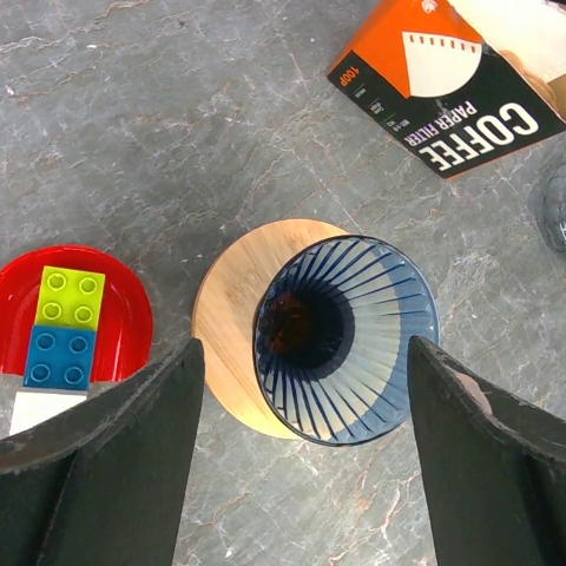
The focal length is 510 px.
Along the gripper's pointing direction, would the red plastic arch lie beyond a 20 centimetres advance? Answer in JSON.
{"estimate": false}
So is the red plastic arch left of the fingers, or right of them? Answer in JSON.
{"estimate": "left"}
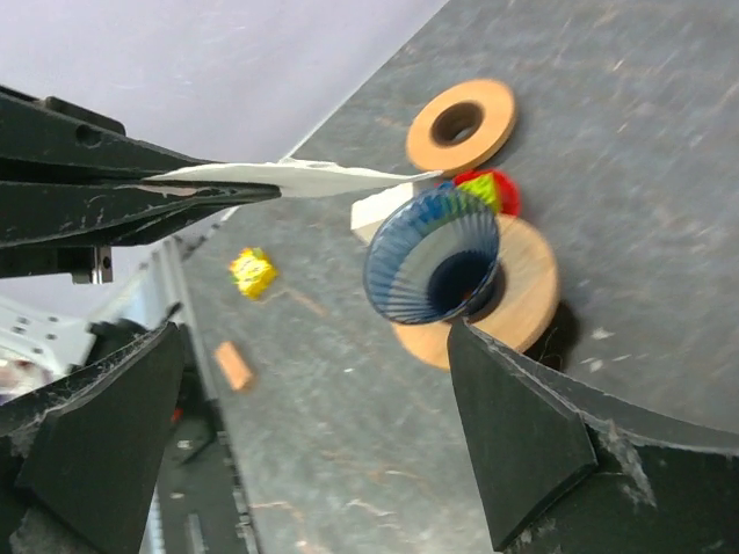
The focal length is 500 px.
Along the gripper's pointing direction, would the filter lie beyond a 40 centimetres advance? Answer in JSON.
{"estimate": false}
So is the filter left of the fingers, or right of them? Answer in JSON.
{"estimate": "right"}
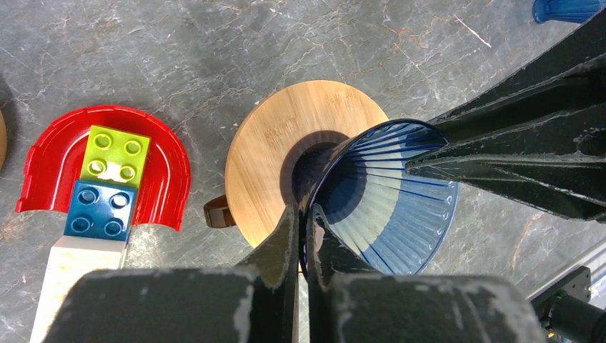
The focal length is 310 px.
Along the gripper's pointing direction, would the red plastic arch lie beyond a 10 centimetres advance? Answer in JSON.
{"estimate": false}
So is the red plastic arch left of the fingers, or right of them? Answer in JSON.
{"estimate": "left"}
